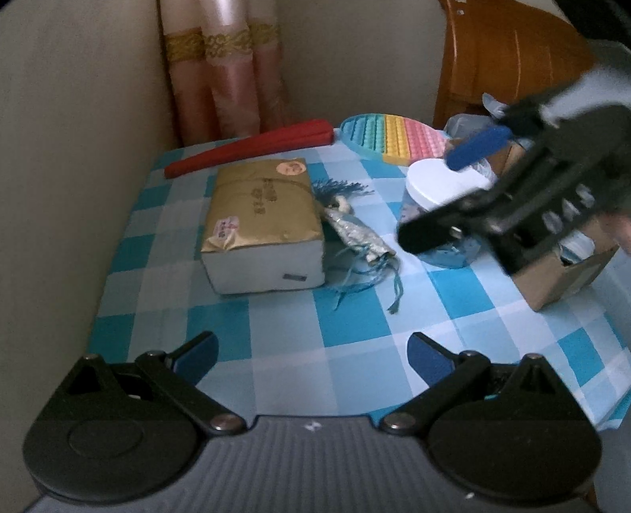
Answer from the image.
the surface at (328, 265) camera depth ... 27.3 centimetres.
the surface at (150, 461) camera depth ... 4.0 centimetres.
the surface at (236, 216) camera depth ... 22.8 centimetres.
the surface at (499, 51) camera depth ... 80.1 centimetres.
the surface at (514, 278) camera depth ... 25.3 centimetres.
